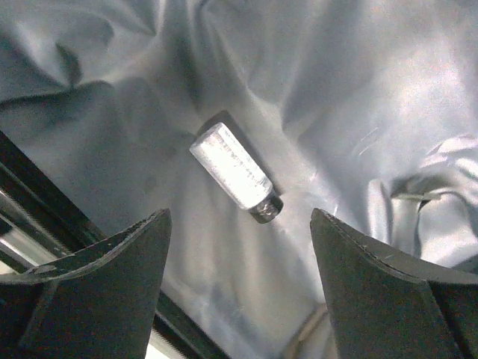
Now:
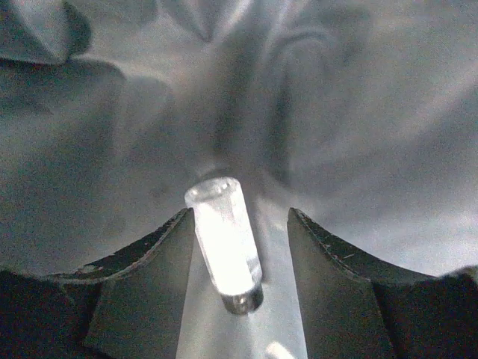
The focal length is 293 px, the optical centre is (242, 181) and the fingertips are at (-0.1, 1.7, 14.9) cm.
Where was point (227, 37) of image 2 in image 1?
[163, 23]
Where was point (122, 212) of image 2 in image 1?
[150, 174]
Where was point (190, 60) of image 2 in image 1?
[148, 53]
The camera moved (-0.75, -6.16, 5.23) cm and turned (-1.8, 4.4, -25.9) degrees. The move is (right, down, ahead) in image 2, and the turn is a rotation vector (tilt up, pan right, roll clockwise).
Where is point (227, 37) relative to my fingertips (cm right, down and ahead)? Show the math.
Same point in image 1: (163, 23)
Lens distortion: small
Without the rotation = (163, 23) rotated by (1.8, -4.4, 25.9) degrees = (220, -16)
Shift in y = -16 − 37 = -53 px
Pixels from centre = -16 − 181 = -197 px
Depth = (focal length × move down − pixels from centre × move ahead) / shift = (293 × (-6.16) − (-197) × 5.23) / (-53) = (-1804.88 − (-1030.31)) / (-53) = -774.57 / (-53) = 14.6 cm
Right of the camera = (x − centre x) × depth / focal length = (227 − 242) × 14.6 / 293 = -0.7 cm
Down from the camera = (y − centre y) × depth / focal length = (37 − 181) × 14.6 / 293 = -7.2 cm
From the fingertips = (right, down, depth) − fingertips = (-0.7, -7.2, 14.6) − (-0.1, 1.7, 14.9) = (-0.6, -8.9, -0.3) cm
If I closed now, would that point be between the fingertips? no
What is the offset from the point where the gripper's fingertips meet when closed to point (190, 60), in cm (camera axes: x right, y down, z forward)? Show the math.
Same point in image 1: (148, 53)
Lens distortion: small
Without the rotation = (148, 53) rotated by (1.8, -4.4, 25.9) degrees = (192, 5)
Shift in y = 5 − 60 = -55 px
Pixels from centre = 5 − 181 = -176 px
Depth = (focal length × move down − pixels from centre × move ahead) / shift = (293 × (-6.16) − (-176) × 5.23) / (-55) = (-1804.88 − (-920.48)) / (-55) = -884.4 / (-55) = 16.1 cm
Right of the camera = (x − centre x) × depth / focal length = (190 − 242) × 16.1 / 293 = -2.9 cm
Down from the camera = (y − centre y) × depth / focal length = (60 − 181) × 16.1 / 293 = -6.6 cm
From the fingertips = (right, down, depth) − fingertips = (-2.9, -6.6, 16.1) − (-0.1, 1.7, 14.9) = (-2.8, -8.3, 1.2) cm
If I closed now, would that point be between the fingertips? no
